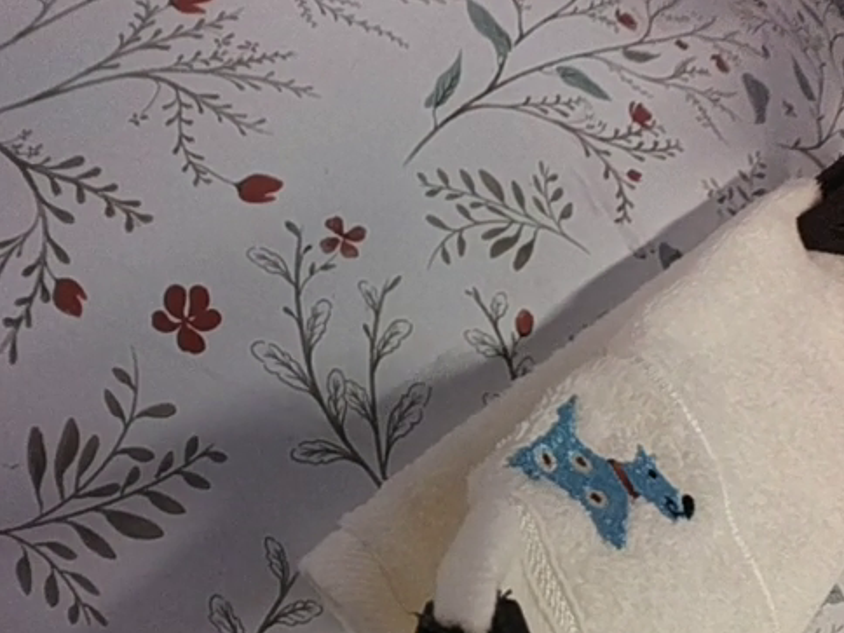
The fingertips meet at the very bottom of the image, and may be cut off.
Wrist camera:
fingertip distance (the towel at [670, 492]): 3 inches
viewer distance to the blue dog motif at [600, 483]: 6 inches
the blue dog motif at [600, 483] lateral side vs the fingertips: right
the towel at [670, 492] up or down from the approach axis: down
